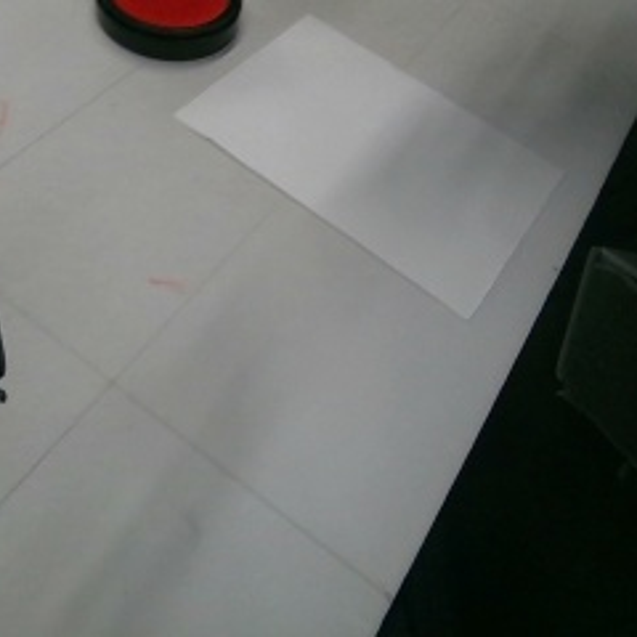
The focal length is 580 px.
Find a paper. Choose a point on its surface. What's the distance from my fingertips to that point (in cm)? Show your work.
Where the fingertips would meet: pixel (267, 293), depth ≈ 10.8 cm
Paper: pixel (370, 160), depth ≈ 25.0 cm
Forward = object depth − fingertip depth = 25.0 − 10.8 = 14.2 cm
Right of the fingertips ≈ 5.1 cm
Down from the fingertips ≈ -6.4 cm
Distance = √(forward² + right² + down²) = √(14.2² + 5.1² + (-6.4)²) = 16.4 cm
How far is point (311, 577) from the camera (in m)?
0.168
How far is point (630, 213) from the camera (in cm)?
28.4
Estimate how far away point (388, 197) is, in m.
0.242
